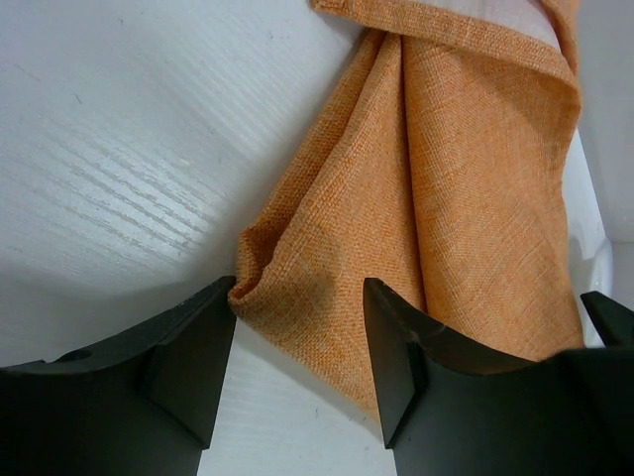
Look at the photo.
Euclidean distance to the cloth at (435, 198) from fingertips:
79 millimeters
